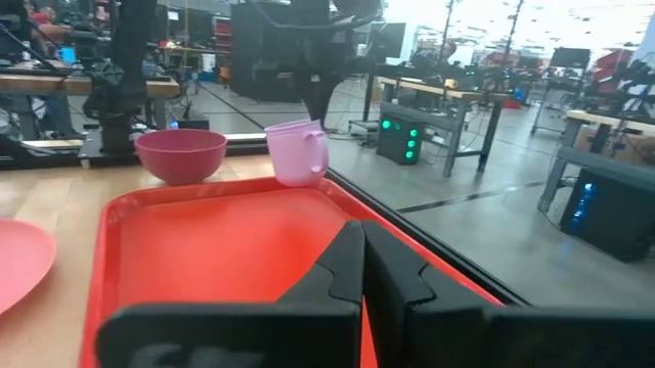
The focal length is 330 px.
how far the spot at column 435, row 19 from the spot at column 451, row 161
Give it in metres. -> 2.25
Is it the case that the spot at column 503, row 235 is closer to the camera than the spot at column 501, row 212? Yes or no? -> yes
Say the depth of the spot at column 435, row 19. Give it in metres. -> 4.77
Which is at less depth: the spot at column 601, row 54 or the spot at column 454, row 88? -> spot at column 454, row 88
